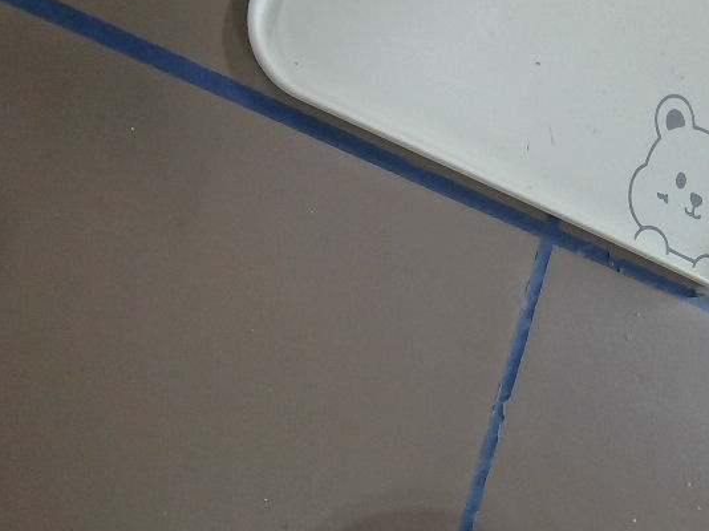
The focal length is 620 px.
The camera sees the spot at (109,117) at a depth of 27.1cm.
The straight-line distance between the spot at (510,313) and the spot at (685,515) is 20.5cm.
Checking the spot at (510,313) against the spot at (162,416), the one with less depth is the spot at (162,416).
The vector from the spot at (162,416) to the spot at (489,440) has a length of 18.0cm.
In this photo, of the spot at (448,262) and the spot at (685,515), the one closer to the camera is the spot at (448,262).
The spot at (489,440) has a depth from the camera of 34.9cm.
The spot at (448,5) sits 33.3cm from the camera.
